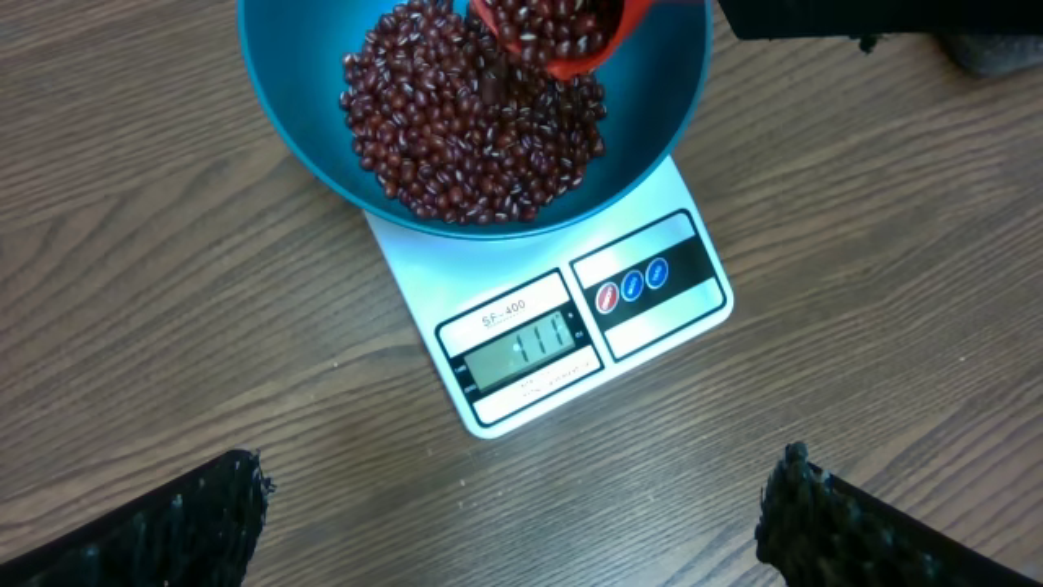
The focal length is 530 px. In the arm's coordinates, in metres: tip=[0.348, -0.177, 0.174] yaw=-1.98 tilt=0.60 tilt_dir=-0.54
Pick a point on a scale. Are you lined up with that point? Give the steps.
Scale: at (652, 333)
Spot straight below the gripper: (491, 410)
Offset right in the image ≈ 0.081 m
Offset up in the image ≈ 0.039 m
Image right, in the arm's axes = (cos(yaw), sin(yaw)) = (cos(-1.98), sin(-1.98)) = (-0.398, -0.917)
Image up, in the arm's axes = (-sin(yaw), cos(yaw)) = (0.917, -0.398)
Move = offset right × image right + offset up × image up = 0.081 × (-0.398, -0.917) + 0.039 × (0.917, -0.398) = (0.004, -0.090) m
Goal = tip + move = (0.348, -0.177) + (0.004, -0.090) = (0.352, -0.267) m
Distance to move = √(0.004² + (-0.090)²) = 0.090 m
Lined up (within 0.02 m)? 0.090 ≥ 0.02, so no
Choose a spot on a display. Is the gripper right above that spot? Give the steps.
Display: at (525, 346)
Spot straight below the gripper: (491, 410)
Offset right in the image ≈ 0.016 m
Offset up in the image ≈ 0.031 m
Image right, in the arm's axes = (cos(yaw), sin(yaw)) = (cos(-1.98), sin(-1.98)) = (-0.398, -0.917)
Image up, in the arm's axes = (-sin(yaw), cos(yaw)) = (0.917, -0.398)
Move = offset right × image right + offset up × image up = 0.016 × (-0.398, -0.917) + 0.031 × (0.917, -0.398) = (0.022, -0.027) m
Goal = tip + move = (0.348, -0.177) + (0.022, -0.027) = (0.370, -0.204) m
Distance to move = √(0.022² + (-0.027)²) = 0.035 m
Lined up (within 0.02 m)? 0.035 ≥ 0.02, so no
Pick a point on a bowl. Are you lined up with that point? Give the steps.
Bowl: at (312, 114)
Spot straight below the gripper: (491, 410)
Offset right in the image ≈ -0.076 m
Offset up in the image ≈ 0.121 m
Image right, in the arm's axes = (cos(yaw), sin(yaw)) = (cos(-1.98), sin(-1.98)) = (-0.398, -0.917)
Image up, in the arm's axes = (-sin(yaw), cos(yaw)) = (0.917, -0.398)
Move = offset right × image right + offset up × image up = -0.076 × (-0.398, -0.917) + 0.121 × (0.917, -0.398) = (0.141, 0.022) m
Goal = tip + move = (0.348, -0.177) + (0.141, 0.022) = (0.489, -0.155) m
Distance to move = √(0.141² + 0.022²) = 0.143 m
Lined up (within 0.02 m)? 0.143 ≥ 0.02, so no
